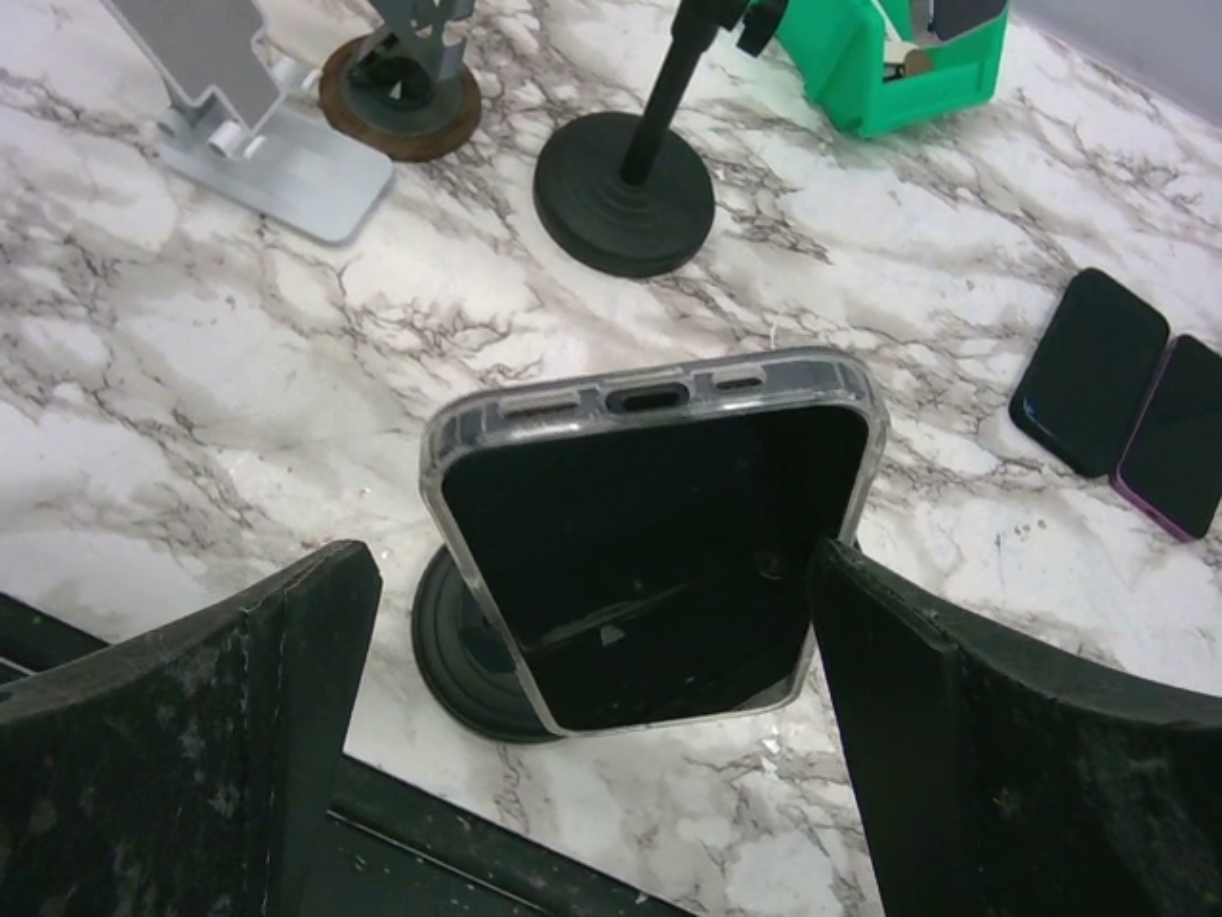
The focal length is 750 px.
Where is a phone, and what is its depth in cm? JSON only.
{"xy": [1089, 377], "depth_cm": 48.8}
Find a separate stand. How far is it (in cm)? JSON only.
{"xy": [235, 142], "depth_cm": 36.3}
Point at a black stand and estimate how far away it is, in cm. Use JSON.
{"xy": [625, 201], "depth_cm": 43.7}
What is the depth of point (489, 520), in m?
0.130
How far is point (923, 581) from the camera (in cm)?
42.2
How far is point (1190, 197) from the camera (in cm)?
58.8
